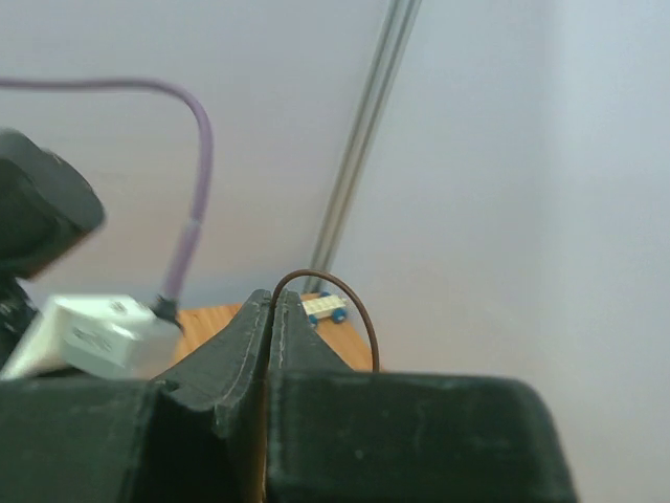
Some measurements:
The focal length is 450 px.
Question: How far into the scene is the surface at (x=184, y=179), counting from the camera?
[A] 22.7 cm [B] 65.3 cm [C] 38.5 cm
Answer: B

Question: Is the surface at (x=214, y=230) in front of the surface at (x=627, y=59), as seen from the camera?
[A] No [B] Yes
Answer: A

Question: Say the depth of the surface at (x=232, y=97).
[A] 62.0 cm [B] 36.1 cm
Answer: A

Question: From where this photo was taken, how far away is the surface at (x=40, y=110)?
[A] 50.2 cm [B] 34.6 cm
Answer: A

Question: What's the depth of the surface at (x=57, y=108) in this frame?
[A] 97.9 cm [B] 51.1 cm
Answer: B

Question: Please report the distance between the lens and the surface at (x=503, y=155).
[A] 14.7 cm [B] 28.7 cm [C] 55.8 cm
Answer: C

